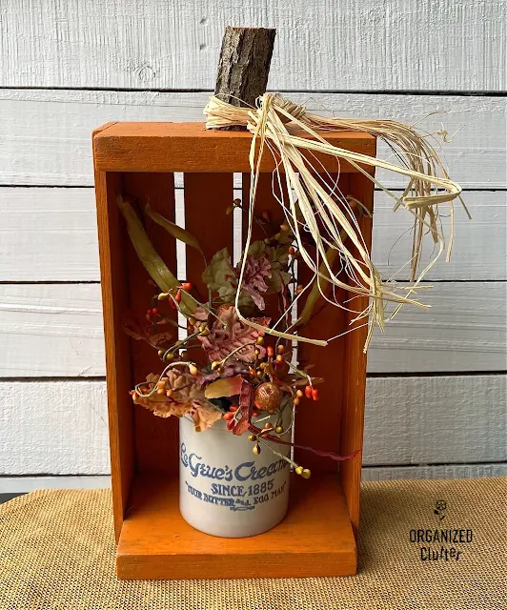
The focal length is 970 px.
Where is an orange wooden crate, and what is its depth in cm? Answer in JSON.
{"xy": [131, 363], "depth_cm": 101.1}
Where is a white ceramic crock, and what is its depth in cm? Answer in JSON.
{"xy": [230, 482], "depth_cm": 92.0}
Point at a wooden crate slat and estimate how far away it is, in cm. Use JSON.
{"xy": [142, 293], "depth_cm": 98.9}
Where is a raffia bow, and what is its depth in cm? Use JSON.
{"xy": [335, 206], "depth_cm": 79.8}
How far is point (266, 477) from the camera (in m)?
0.928
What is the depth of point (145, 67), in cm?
103.8
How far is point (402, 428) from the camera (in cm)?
116.1
